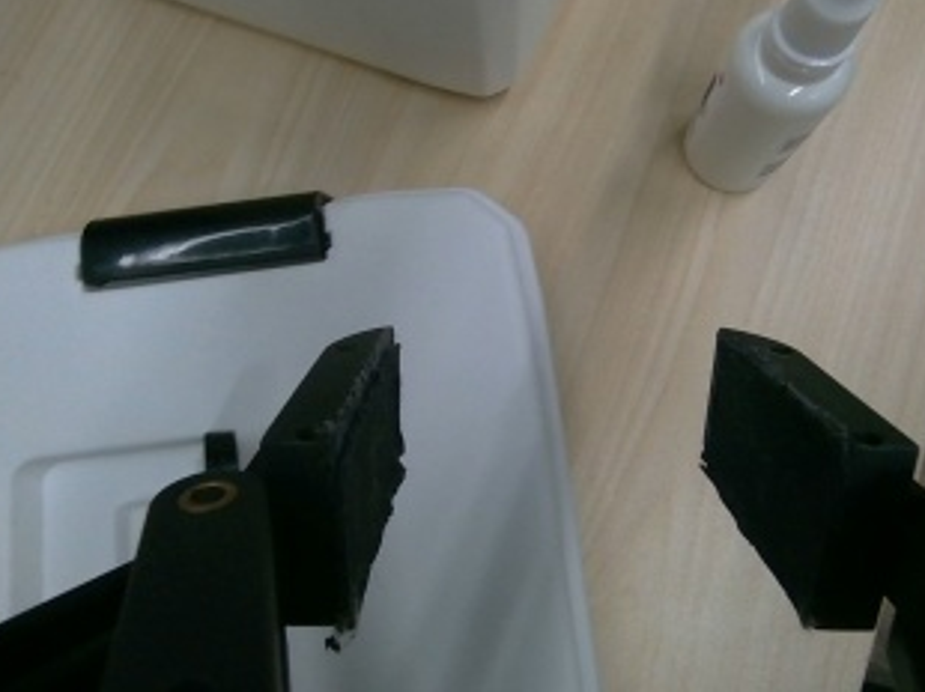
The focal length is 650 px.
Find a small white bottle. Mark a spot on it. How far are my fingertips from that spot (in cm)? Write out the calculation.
Where the fingertips would meet: at (553, 377), depth ≈ 11.4 cm
Small white bottle: at (780, 85), depth ≈ 15.4 cm
Ahead = object depth − fingertip depth = 15.4 − 11.4 = 4.0 cm
Right of the fingertips ≈ 5.8 cm
Down from the fingertips ≈ -6.7 cm
Straight-line distance = √(ahead² + right² + down²) = √(4.0² + 5.8² + (-6.7)²) = 9.7 cm
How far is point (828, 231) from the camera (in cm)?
20.1
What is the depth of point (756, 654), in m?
0.18
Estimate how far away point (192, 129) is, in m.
0.21
